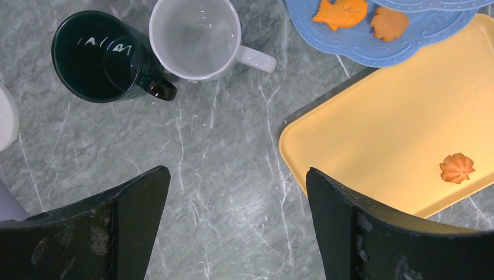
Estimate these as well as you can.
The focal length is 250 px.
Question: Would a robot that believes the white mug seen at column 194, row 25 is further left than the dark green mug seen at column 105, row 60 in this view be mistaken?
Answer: yes

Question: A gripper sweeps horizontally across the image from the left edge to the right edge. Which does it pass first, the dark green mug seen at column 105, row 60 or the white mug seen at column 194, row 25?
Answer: the dark green mug

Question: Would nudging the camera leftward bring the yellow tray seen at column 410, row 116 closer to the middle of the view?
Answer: no

